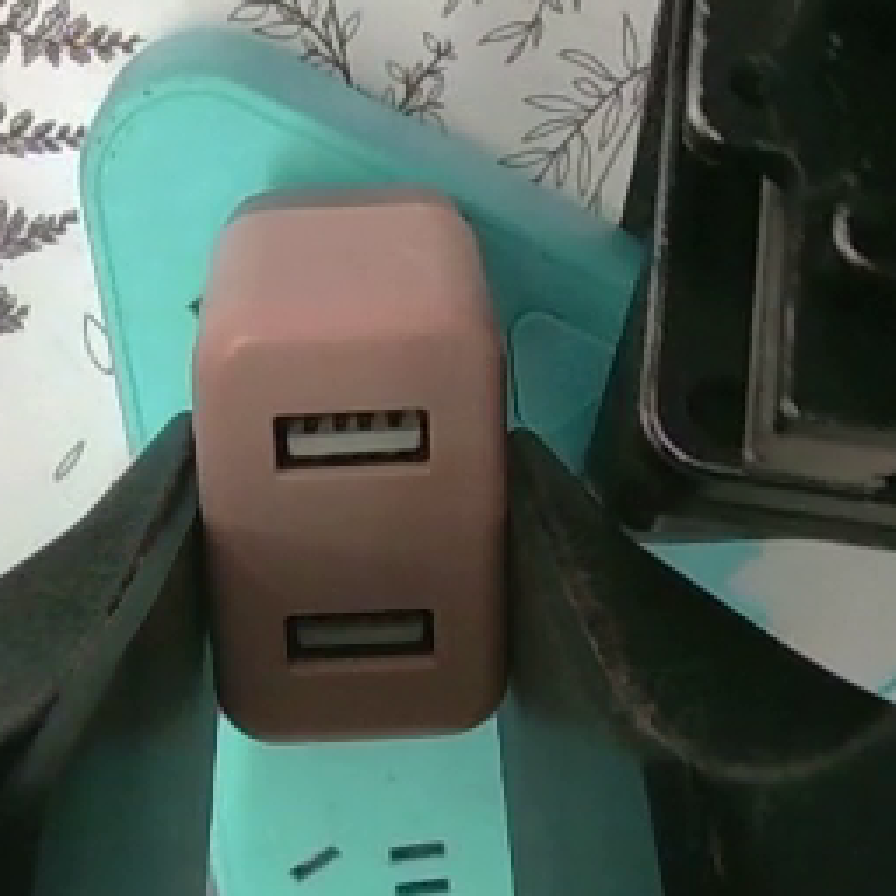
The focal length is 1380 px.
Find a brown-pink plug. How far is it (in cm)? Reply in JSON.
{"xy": [348, 348], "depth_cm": 11.4}
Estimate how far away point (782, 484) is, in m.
0.094
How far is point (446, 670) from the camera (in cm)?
8.1
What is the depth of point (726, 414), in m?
0.095
